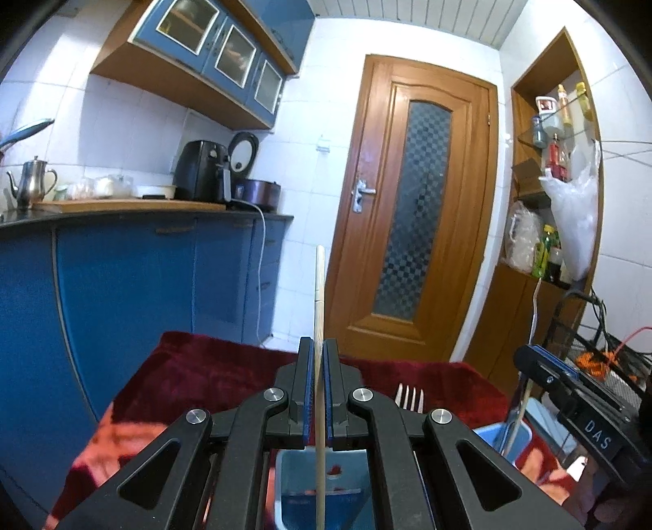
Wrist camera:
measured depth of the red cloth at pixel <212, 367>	31.6cm.
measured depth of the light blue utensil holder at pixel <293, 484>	11.3cm.
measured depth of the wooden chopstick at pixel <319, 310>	13.1cm.
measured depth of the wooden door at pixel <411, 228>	128.4cm.
